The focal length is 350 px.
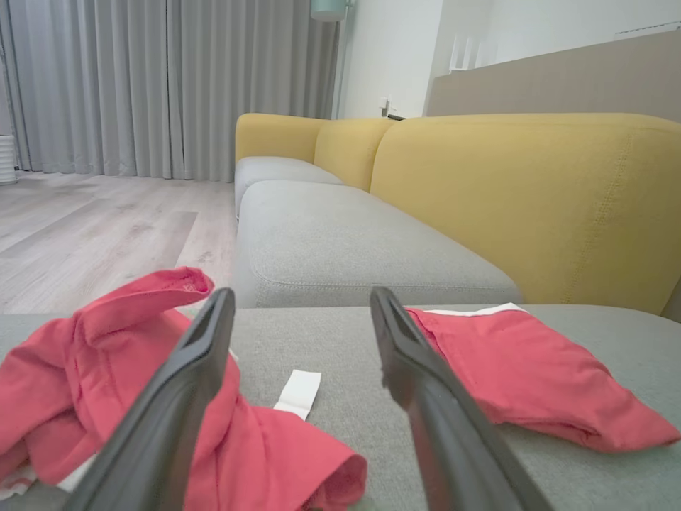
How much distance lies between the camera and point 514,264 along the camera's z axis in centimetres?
82.9

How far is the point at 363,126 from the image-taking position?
1.85 metres

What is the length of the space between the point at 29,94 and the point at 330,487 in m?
4.01

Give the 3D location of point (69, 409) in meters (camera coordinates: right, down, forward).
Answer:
(-0.144, 0.082, 0.164)

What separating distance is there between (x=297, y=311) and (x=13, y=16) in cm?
394.3

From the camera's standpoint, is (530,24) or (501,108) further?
(530,24)

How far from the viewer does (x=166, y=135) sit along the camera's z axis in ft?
10.40

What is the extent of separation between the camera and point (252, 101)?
10.877 ft

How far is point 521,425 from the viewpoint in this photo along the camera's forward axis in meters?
0.25

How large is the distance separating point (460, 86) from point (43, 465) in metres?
1.81

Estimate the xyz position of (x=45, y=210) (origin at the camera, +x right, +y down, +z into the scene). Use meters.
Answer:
(-1.749, -0.275, 1.862)

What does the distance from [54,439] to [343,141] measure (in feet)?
6.73

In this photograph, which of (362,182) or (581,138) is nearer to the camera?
(581,138)

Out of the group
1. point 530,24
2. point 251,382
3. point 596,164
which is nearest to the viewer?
point 251,382

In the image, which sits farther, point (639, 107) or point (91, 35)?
point (91, 35)

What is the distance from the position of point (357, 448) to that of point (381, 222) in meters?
0.74

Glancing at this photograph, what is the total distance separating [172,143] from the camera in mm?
3203

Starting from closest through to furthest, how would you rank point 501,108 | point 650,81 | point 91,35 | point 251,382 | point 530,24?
point 251,382
point 650,81
point 501,108
point 530,24
point 91,35

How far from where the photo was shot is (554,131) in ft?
2.62

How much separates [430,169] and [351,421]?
1.08 m

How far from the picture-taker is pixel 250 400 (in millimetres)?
250

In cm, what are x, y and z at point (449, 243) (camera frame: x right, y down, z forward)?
(26.1, -2.9, 87.7)

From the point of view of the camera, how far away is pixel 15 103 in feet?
8.85
